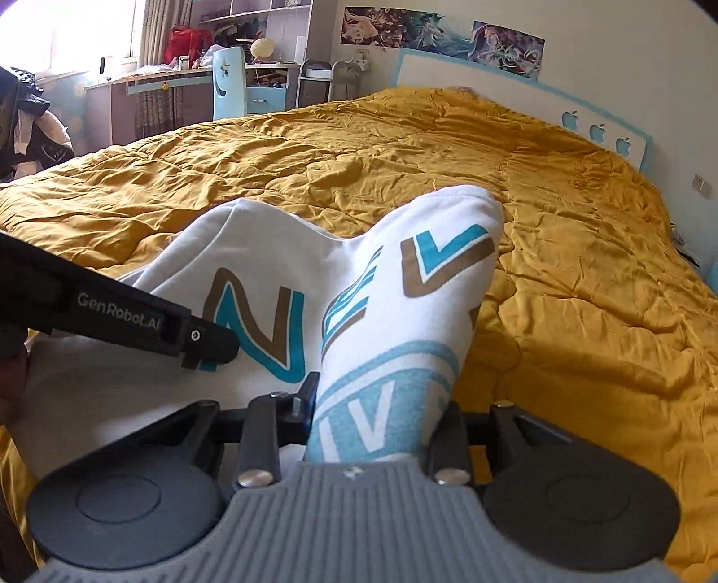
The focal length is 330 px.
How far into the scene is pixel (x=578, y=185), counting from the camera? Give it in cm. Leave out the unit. 106.8
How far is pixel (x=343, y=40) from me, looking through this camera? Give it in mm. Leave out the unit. 1683
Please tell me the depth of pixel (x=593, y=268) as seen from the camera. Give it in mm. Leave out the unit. 399
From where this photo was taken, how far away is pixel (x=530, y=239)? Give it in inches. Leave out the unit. 17.3
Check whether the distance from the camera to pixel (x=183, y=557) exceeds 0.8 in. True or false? True.
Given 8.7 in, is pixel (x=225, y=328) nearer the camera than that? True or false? True.
